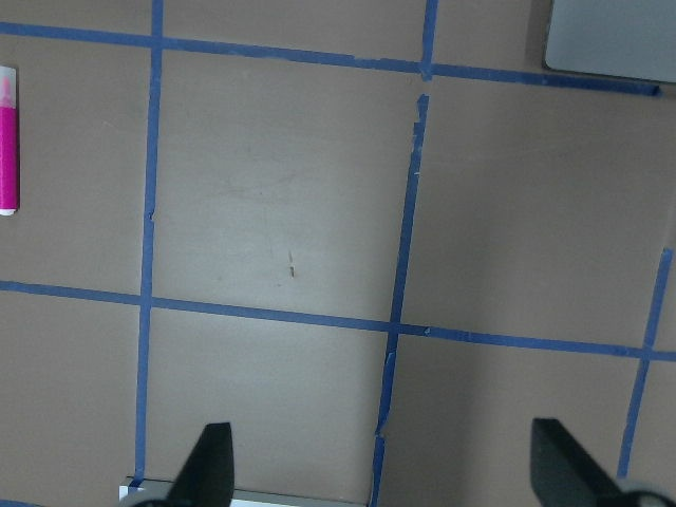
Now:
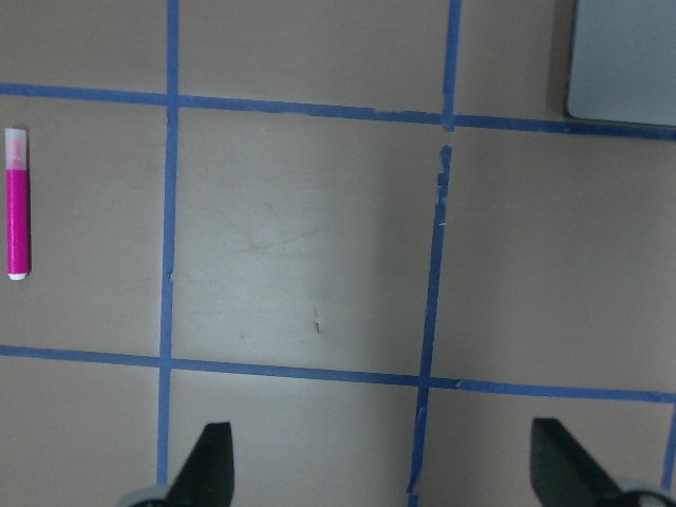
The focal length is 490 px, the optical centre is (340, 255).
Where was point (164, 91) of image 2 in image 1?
[148, 33]
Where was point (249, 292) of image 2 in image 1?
[227, 234]
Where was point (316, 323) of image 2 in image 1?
[291, 268]
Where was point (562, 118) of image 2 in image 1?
[540, 70]
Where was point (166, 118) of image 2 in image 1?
[150, 60]
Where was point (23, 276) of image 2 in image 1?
[12, 211]
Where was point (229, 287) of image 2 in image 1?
[208, 229]
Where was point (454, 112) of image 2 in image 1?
[433, 61]
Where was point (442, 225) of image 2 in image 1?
[416, 174]
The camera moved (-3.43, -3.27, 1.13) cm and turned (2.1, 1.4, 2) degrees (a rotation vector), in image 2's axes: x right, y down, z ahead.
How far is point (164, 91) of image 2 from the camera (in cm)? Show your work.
Match in image 1: (148, 33)
Lens distortion: small
Corrected for the turn = (148, 33) rotated by (-2.1, -1.4, -2) degrees = (130, 59)
Parallax in x = 130 − 164 = -34 px
Pixels from centre = 130 − 340 = -210 px
Depth = (focal length × move right − pixels from centre × move ahead) ÷ parallax = (490 × (-3.43) − (-210) × 1.13) ÷ (-34) = (-1680.7 − (-237.3)) ÷ (-34) = -1443.4 ÷ (-34) = 42.5 cm
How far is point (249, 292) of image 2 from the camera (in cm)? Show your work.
Match in image 1: (227, 234)
Lens distortion: small
Corrected for the turn = (227, 234) rotated by (-2.1, -1.4, -2) degrees = (214, 256)
Parallax in y = 256 − 292 = -36 px
Pixels from centre = 256 − 255 = 1 px
Depth = (focal length × move down − pixels from centre × move ahead) ÷ parallax = (490 × (-3.27) − 1 × 1.13) ÷ (-36) = (-1602.3 − 1.13) ÷ (-36) = -1603.43 ÷ (-36) = 44.5 cm
